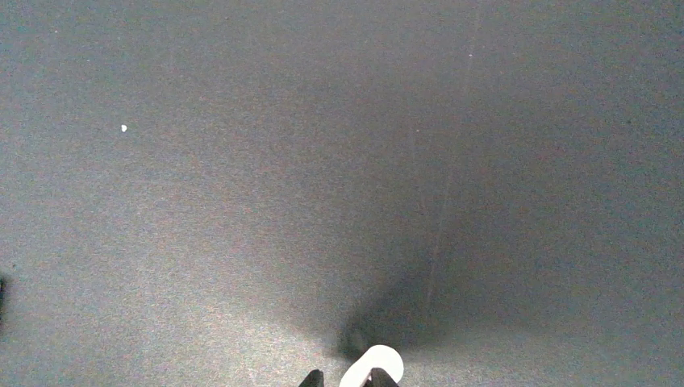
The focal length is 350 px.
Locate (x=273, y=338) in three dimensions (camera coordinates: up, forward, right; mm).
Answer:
(-51, 123, -23)

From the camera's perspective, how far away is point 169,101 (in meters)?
0.131

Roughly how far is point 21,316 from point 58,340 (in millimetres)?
18

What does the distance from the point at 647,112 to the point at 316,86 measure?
11.2cm

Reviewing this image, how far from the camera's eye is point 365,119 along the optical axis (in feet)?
0.405

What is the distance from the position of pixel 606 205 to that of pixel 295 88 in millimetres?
113

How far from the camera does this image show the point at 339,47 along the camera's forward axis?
12.5 centimetres

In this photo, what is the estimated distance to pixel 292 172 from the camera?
0.125m

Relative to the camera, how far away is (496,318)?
117 mm

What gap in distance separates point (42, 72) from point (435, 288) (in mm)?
171

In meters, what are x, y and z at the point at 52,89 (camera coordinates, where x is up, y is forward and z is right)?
(0.041, 0.136, -0.112)

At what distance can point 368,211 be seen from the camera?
0.122m

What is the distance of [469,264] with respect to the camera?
118mm

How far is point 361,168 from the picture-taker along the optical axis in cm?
12.3

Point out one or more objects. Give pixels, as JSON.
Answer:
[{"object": "white earbud", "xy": [379, 361]}]
